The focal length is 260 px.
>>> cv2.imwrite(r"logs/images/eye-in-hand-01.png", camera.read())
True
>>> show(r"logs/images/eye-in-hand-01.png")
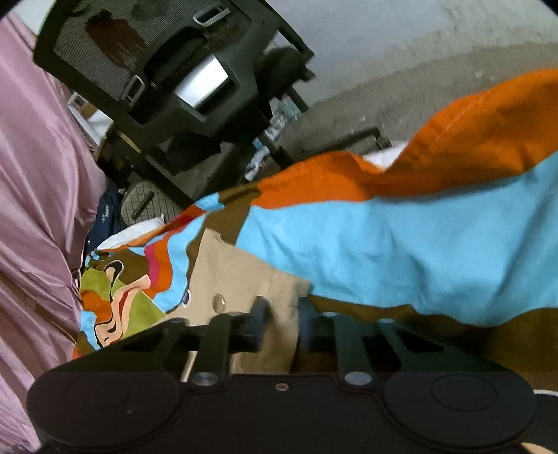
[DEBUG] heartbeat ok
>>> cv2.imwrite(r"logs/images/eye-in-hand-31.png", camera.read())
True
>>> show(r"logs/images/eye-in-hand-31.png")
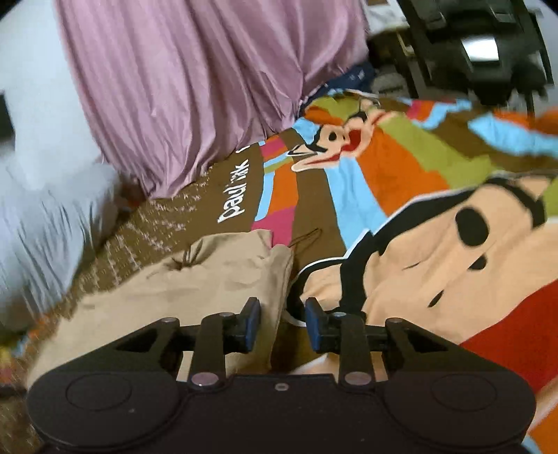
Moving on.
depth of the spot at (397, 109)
~0.527 m
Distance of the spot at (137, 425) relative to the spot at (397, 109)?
~0.676 m
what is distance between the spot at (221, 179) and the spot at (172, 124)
~0.443 m
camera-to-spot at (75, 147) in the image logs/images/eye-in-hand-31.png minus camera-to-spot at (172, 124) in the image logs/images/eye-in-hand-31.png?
~0.170 m
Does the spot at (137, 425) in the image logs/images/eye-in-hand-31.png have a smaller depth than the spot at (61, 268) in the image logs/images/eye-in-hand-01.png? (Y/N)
Y
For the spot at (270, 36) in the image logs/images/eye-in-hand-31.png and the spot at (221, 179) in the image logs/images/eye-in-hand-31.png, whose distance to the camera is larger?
The spot at (270, 36) in the image logs/images/eye-in-hand-31.png
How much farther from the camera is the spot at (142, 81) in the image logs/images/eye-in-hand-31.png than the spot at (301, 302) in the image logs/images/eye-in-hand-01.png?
0.794 m
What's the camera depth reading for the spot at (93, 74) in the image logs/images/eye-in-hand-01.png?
~0.389 m
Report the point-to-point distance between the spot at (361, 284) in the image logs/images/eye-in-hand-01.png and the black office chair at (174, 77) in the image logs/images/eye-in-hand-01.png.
~0.552 m
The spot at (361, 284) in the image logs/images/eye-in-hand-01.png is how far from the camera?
~0.116 m
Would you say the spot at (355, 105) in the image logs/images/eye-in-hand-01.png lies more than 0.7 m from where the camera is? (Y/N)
Y
